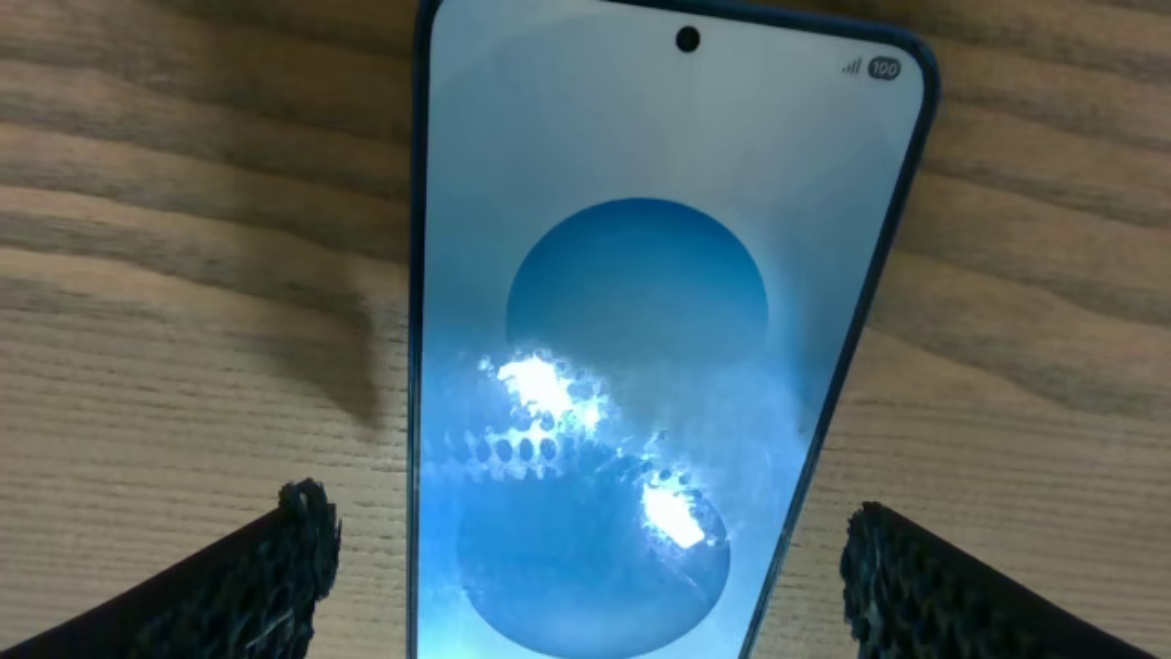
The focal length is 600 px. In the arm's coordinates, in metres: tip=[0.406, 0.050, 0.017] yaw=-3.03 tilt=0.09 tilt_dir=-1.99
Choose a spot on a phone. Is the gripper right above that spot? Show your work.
Phone: pixel (668, 145)
Going straight down, the gripper lands at: (580, 473)
Gap right in the picture: about 0.014 m
Gap up in the picture: about 0.060 m
Picture right, in the arm's axes = (cos(yaw), sin(yaw)) = (cos(-3.03), sin(-3.03)) = (-0.994, -0.111)
Picture up, in the arm's axes = (-sin(yaw), cos(yaw)) = (0.111, -0.994)
Move = gap right * picture right + gap up * picture up = 0.014 * (-0.994, -0.111) + 0.060 * (0.111, -0.994) = (-0.007, -0.061) m
Target = tip + move = (0.406, 0.050) + (-0.007, -0.061) = (0.399, -0.011) m
Length of the move = sqrt((-0.007)^2 + (-0.061)^2) = 0.061 m
Lined up (within 0.02 m)? 0.061 >= 0.02, so no
